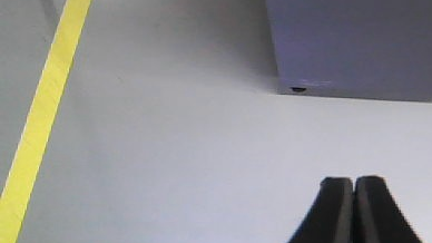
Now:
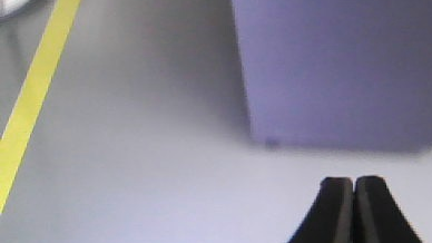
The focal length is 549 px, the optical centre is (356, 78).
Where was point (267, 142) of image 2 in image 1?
[293, 88]
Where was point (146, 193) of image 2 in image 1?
[178, 137]
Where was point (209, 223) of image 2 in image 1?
[240, 165]
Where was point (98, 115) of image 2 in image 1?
[129, 62]
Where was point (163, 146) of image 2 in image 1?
[192, 92]
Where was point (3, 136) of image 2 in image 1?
[40, 82]
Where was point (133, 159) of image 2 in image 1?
[164, 105]
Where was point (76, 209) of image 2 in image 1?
[113, 151]
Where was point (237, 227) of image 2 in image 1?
[266, 170]
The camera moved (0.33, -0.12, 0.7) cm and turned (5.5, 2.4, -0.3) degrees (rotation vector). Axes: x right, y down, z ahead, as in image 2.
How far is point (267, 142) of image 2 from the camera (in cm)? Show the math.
Match in image 1: (293, 88)
Lens distortion: small
Corrected for the turn = (293, 88) rotated by (-5.5, -2.4, 0.3) degrees = (269, 141)
Disparity in x = 269 − 267 = 2 px, too small to triangulate
Estimated depth ≈ 116.3 cm
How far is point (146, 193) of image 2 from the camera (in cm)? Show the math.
Match in image 1: (178, 137)
Lens distortion: small
Corrected for the turn = (178, 137) rotated by (-5.5, -2.4, 0.3) degrees = (149, 191)
Disparity in x = 149 − 146 = 3 px, too small to triangulate
Estimated depth ≈ 110.4 cm
